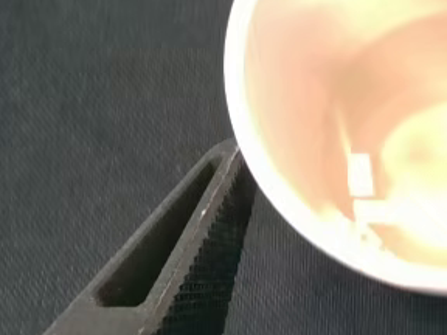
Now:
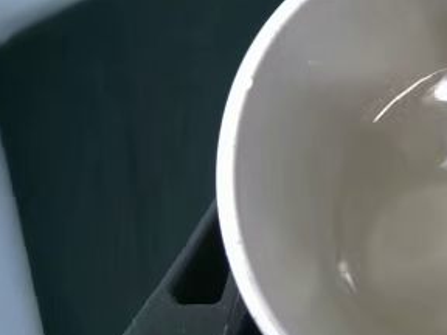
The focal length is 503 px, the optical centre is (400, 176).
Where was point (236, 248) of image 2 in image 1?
moved
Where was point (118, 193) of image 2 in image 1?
out of view
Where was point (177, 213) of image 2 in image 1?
out of view
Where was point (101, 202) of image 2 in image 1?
out of view
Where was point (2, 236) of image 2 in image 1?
out of view
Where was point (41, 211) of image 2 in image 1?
out of view
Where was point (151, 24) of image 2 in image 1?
out of view
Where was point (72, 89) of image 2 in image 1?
out of view
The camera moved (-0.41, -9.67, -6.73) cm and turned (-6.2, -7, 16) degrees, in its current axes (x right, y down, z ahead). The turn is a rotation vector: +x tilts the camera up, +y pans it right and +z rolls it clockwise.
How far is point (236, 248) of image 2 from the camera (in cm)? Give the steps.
In image 1: it moved, so can't triangulate
Estimated depth ≈ 7.2 cm
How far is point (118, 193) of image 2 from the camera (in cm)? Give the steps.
In image 1: out of view, so can't triangulate
Estimated depth ≈ 29.9 cm
